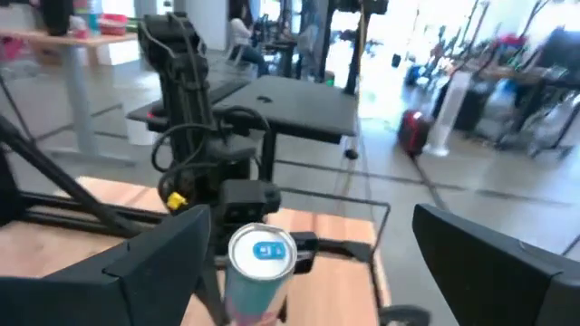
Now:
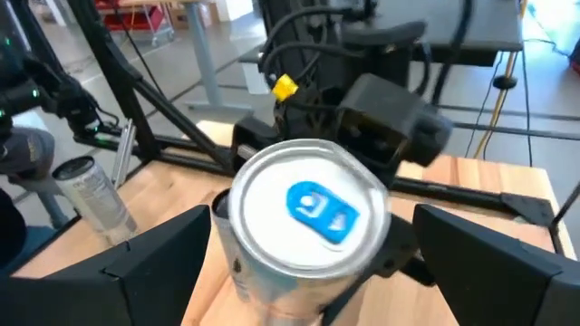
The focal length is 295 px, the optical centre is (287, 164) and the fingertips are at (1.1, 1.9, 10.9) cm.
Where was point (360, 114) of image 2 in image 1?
[235, 203]
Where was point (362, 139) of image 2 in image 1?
[239, 215]
